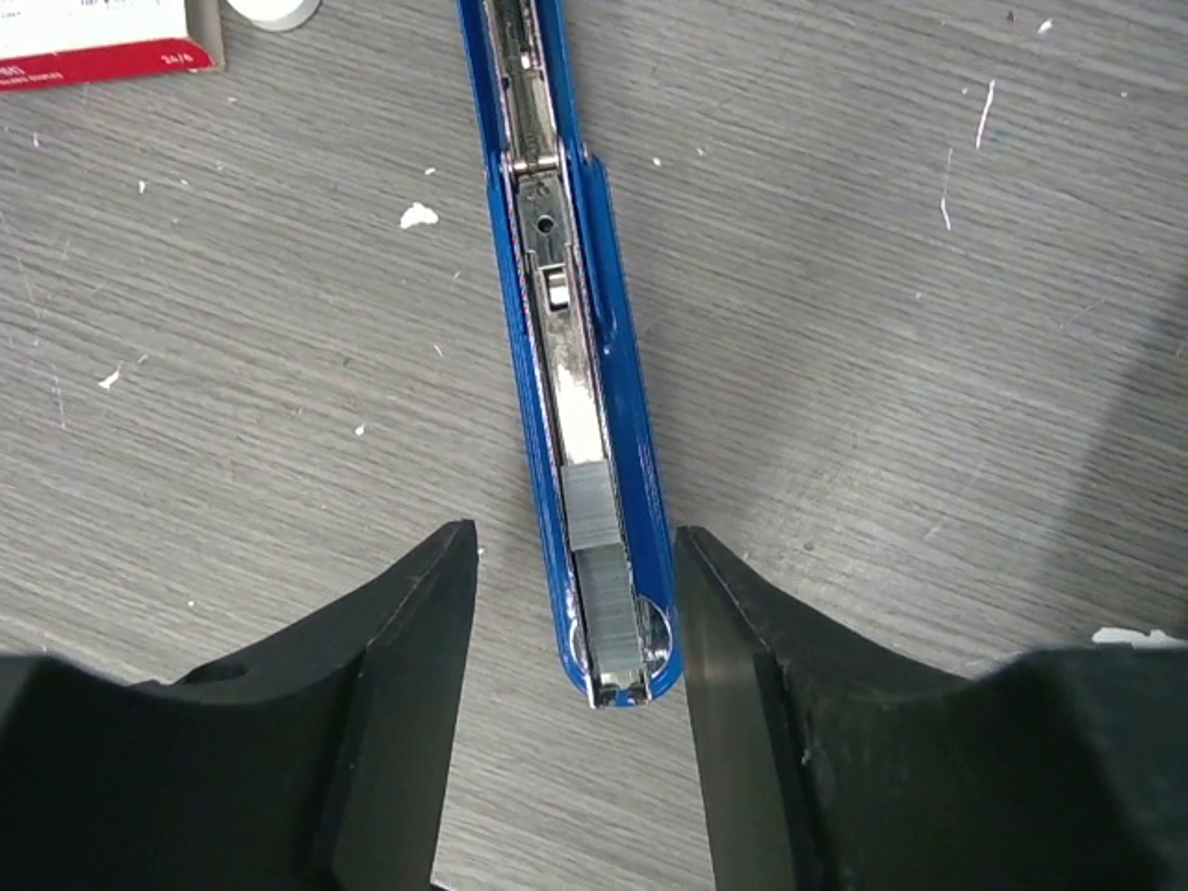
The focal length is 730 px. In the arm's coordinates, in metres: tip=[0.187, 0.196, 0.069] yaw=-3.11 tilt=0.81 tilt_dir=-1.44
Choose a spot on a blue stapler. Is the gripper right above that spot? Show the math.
Blue stapler: at (576, 361)
Where the gripper would land: (587, 518)
Offset right in the picture ≈ -0.003 m
Offset up in the picture ≈ 0.038 m
Picture right, in the arm's axes = (cos(yaw), sin(yaw)) = (cos(-3.11), sin(-3.11)) = (-1.000, -0.032)
Picture up, in the arm's axes = (-sin(yaw), cos(yaw)) = (0.032, -1.000)
Move = offset right · picture right + offset up · picture up = -0.003 · (-1.000, -0.032) + 0.038 · (0.032, -1.000) = (0.004, -0.038) m
Target = tip + move = (0.187, 0.196) + (0.004, -0.038) = (0.191, 0.158) m
Length of the move = √(0.004² + (-0.038)²) = 0.038 m
Lined up (within 0.02 m)? 0.038 ≥ 0.02, so no
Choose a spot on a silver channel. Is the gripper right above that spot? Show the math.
Silver channel: at (550, 270)
Where the gripper would land: (587, 518)
Offset right in the picture ≈ -0.009 m
Offset up in the picture ≈ 0.059 m
Picture right, in the arm's axes = (cos(yaw), sin(yaw)) = (cos(-3.11), sin(-3.11)) = (-1.000, -0.032)
Picture up, in the arm's axes = (-sin(yaw), cos(yaw)) = (0.032, -1.000)
Move = offset right · picture right + offset up · picture up = -0.009 · (-1.000, -0.032) + 0.059 · (0.032, -1.000) = (0.011, -0.059) m
Target = tip + move = (0.187, 0.196) + (0.011, -0.059) = (0.198, 0.137) m
Length of the move = √(0.011² + (-0.059)²) = 0.060 m
Lined up (within 0.02 m)? 0.060 ≥ 0.02, so no
